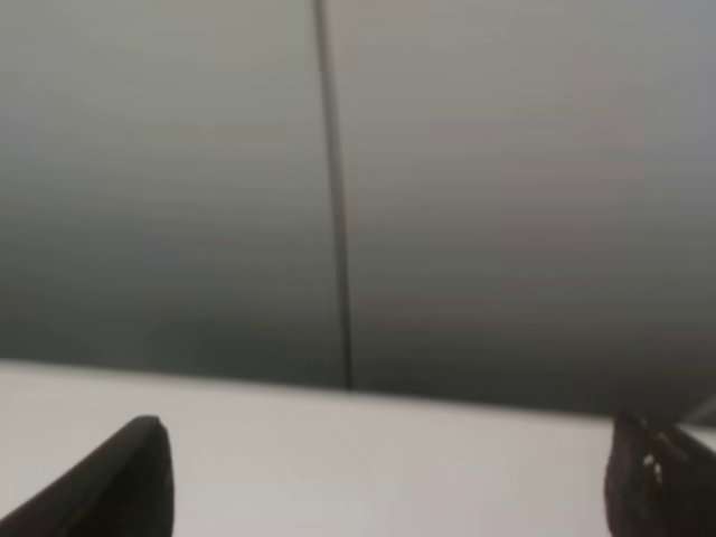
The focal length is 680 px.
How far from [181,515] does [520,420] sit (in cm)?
20.1

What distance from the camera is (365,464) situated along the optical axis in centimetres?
39.0

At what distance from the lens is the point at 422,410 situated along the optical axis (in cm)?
40.9

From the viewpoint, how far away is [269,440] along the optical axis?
0.395 metres

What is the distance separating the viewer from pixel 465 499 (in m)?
0.384

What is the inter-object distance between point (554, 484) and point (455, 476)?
0.185ft

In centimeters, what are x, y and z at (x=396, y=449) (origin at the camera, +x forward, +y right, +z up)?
(39.5, 1.9, -10.3)

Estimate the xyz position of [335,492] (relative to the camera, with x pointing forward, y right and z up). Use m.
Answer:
(0.382, -0.016, -0.124)

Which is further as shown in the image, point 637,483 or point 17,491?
point 17,491

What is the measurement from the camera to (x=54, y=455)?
1.266ft

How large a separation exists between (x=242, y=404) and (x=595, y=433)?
0.211 m

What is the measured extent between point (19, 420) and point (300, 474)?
0.542 feet

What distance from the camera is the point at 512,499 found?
38.5 centimetres

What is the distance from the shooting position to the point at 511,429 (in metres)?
0.405

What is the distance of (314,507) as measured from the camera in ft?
1.241

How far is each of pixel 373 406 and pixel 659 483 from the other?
32.1cm

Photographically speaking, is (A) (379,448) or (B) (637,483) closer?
(B) (637,483)

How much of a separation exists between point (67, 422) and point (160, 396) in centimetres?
5.3

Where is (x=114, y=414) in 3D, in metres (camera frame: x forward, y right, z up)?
(0.398, -0.145, -0.083)

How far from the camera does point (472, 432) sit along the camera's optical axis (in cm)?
40.3
